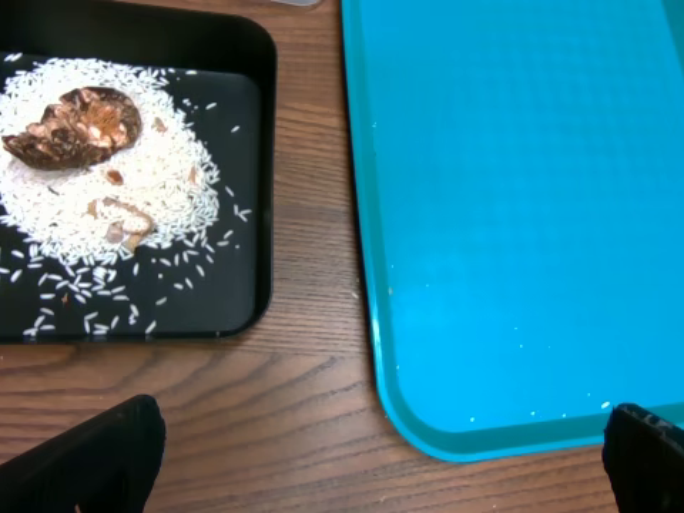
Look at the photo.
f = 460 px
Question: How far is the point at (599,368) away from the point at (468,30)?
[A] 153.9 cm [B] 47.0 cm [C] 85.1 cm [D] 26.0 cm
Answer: D

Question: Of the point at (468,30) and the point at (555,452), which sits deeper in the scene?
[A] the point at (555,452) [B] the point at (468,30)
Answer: B

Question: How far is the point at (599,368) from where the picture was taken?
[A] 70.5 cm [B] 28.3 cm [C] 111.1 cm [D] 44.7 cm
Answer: B

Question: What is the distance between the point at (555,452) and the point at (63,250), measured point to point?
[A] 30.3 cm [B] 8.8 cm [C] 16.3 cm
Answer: A

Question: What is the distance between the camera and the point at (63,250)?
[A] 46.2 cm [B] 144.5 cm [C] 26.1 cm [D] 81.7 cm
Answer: C

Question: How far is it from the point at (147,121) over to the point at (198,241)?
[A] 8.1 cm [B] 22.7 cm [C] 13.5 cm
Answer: A

